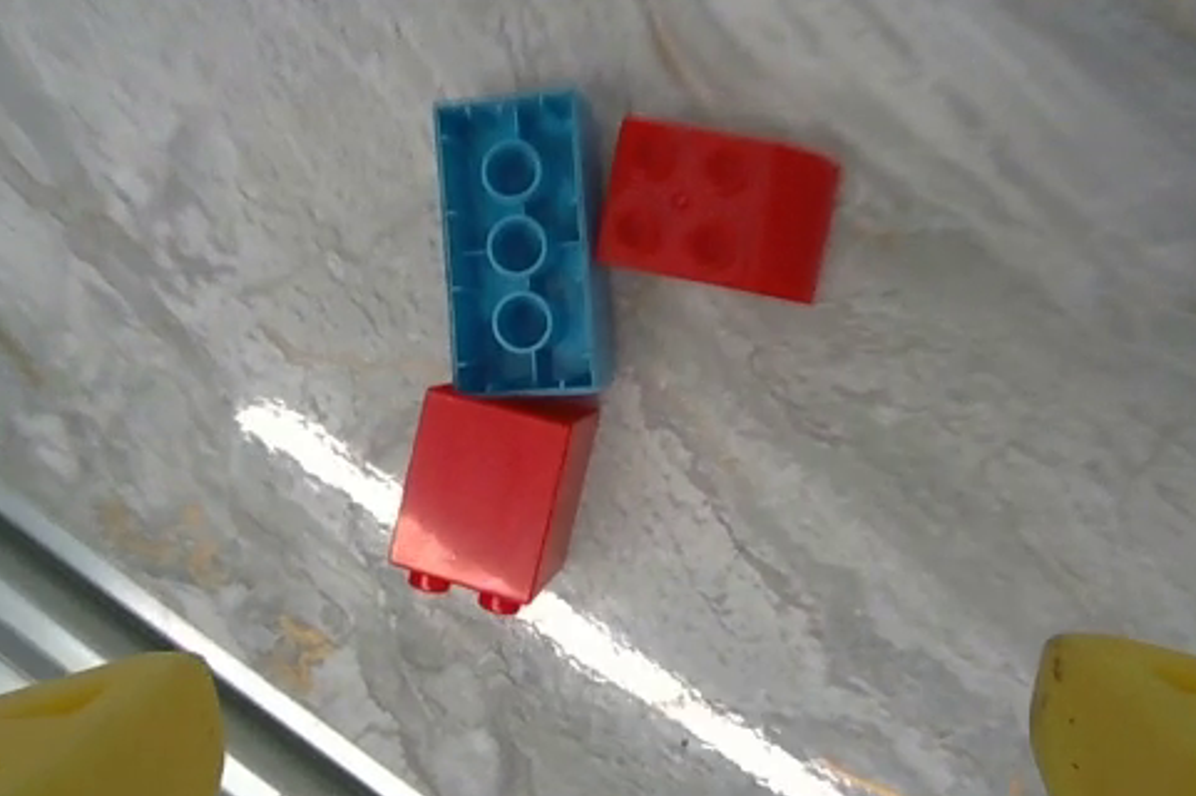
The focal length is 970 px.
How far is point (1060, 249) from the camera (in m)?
0.208
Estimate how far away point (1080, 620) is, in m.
0.208
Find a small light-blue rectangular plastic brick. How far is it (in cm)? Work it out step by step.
Location: (520, 182)
Edge pixels: (513, 99), (535, 394)
Span in pixels = sqrt((535 - 513)**2 + (394 - 99)**2) = 296 px
Physical span ~ 6.3 cm
Distance from the camera = focal length * physical span / span in pixels = 970 * 6.3 / 296 = 20.6 cm
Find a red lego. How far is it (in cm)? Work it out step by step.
Location: (714, 207)
Edge pixels: (610, 187), (830, 230)
Span in pixels = sqrt((830 - 610)**2 + (230 - 187)**2) = 224 px
Physical span ~ 4.9 cm
Distance from the camera = focal length * physical span / span in pixels = 970 * 4.9 / 224 = 21.2 cm
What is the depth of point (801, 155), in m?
0.203
